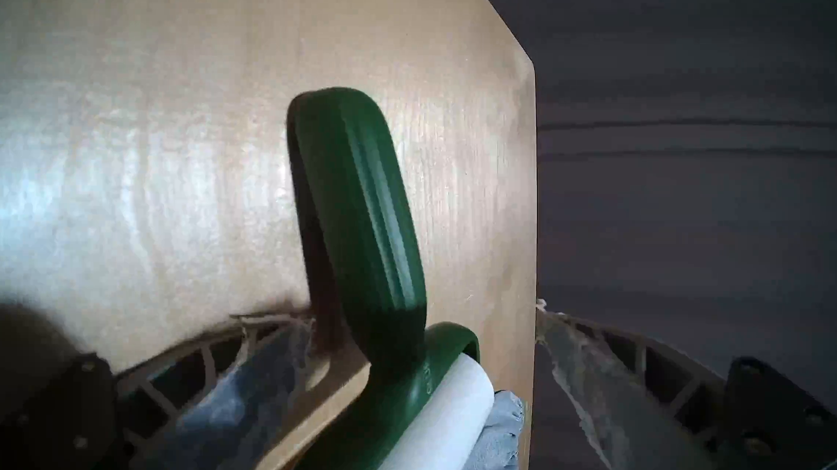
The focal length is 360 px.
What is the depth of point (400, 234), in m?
0.11
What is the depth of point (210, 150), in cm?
8.7
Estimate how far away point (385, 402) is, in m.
0.11
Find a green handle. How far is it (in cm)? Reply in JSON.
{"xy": [338, 125], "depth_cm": 10.4}
